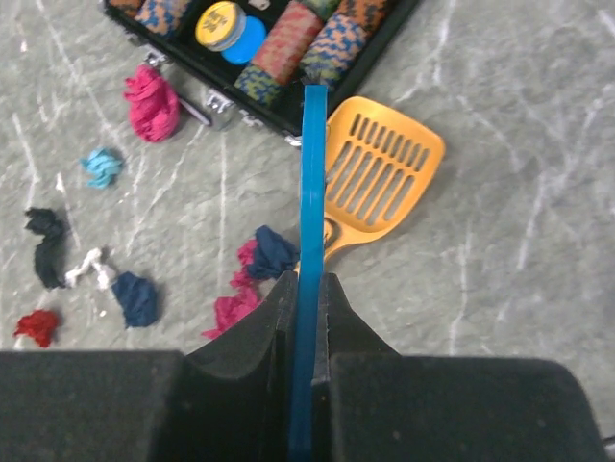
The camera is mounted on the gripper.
**In terms of distance to the camera, which is greater: the surface at (113, 93) or the yellow slotted scoop at (381, 168)?
(A) the surface at (113, 93) (B) the yellow slotted scoop at (381, 168)**
(A) the surface at (113, 93)

**What's the range from the camera to the tabletop at (535, 192)?
(A) 130.3 cm (B) 66.2 cm (C) 17.1 cm (D) 33.6 cm**
(D) 33.6 cm

**Is the surface at (407, 422) more distant from the camera than 6.3 cm?
(A) Yes (B) No**
(B) No

**Estimate how far from the lens the surface at (505, 174) is.
(A) 15.7 cm (B) 75.8 cm (C) 34.5 cm**
(C) 34.5 cm

**Pick the farther one: the surface at (20, 100) or the surface at (171, 328).
(A) the surface at (171, 328) (B) the surface at (20, 100)**
(B) the surface at (20, 100)

**Give me the depth of the surface at (522, 193).
(A) 60.3 cm (B) 34.0 cm**
(B) 34.0 cm

